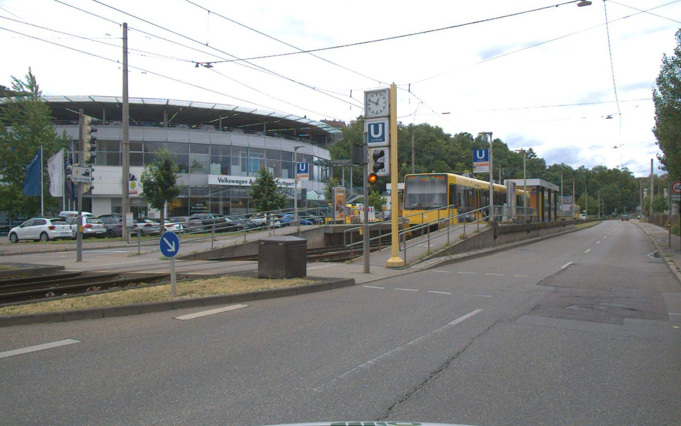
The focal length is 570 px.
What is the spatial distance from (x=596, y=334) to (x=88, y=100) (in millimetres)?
60384

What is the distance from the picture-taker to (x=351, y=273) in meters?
13.8

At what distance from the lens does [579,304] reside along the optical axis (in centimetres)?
998

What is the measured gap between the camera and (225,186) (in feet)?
209

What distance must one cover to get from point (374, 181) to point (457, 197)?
52.7 feet

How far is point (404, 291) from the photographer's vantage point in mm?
10987

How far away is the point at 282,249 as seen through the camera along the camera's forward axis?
11769mm

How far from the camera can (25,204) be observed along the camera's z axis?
50736mm

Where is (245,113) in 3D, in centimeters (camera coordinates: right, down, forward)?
(-1192, -1081, 6776)

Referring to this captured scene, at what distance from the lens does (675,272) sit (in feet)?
53.7

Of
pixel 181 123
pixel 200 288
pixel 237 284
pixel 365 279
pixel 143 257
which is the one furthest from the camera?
pixel 181 123

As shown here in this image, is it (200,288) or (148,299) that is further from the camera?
(200,288)

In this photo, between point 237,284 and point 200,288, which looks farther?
point 237,284

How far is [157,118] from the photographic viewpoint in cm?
7098

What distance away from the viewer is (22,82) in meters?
52.3

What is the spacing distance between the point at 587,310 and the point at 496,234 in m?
16.8

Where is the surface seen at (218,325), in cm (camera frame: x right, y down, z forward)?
(-167, 144, 750)

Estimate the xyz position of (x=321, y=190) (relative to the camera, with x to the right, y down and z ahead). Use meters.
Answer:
(-3.33, -2.48, 78.64)

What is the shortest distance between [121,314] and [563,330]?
19.6 feet

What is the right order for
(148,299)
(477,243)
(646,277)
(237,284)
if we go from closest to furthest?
(148,299), (237,284), (646,277), (477,243)

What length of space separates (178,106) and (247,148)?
8.66 meters

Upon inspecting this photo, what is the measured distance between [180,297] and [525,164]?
28.5 m

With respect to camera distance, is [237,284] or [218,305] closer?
[218,305]
